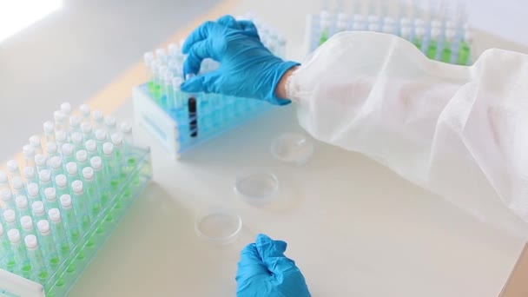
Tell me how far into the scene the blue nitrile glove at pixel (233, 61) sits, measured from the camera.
Around 1.137 m

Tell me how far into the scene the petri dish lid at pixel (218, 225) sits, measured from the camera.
Around 1.068 m

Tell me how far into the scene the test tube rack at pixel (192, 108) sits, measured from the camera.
Around 1.146 m

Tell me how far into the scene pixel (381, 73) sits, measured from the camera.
Around 1.042 m

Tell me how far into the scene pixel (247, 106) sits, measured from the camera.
Around 1.213 m

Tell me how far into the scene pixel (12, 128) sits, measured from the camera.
Around 1.210 m

